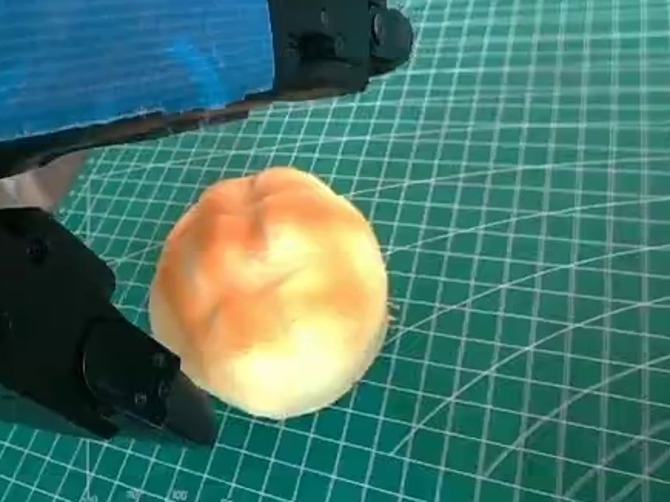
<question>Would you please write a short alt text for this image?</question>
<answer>A round, bun-like object in orange and cream tones sits near black gripper parts and a blue-covered piece.</answer>
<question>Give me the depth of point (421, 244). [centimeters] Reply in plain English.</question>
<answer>The camera is separated from point (421, 244) by 21.8 cm.</answer>
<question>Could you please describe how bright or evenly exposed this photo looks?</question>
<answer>The photo is brightly lit, with the lower part of the round object looking washed out.</answer>
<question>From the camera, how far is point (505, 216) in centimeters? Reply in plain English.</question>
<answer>The camera sees point (505, 216) at a depth of 21.7 cm.</answer>
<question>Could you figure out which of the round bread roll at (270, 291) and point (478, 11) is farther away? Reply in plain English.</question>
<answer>As for the round bread roll at (270, 291) and point (478, 11), the farther away is point (478, 11).</answer>
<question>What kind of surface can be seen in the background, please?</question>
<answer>It is a green surface marked with a grid of pale lines and some curved lines, much like a cutting mat.</answer>
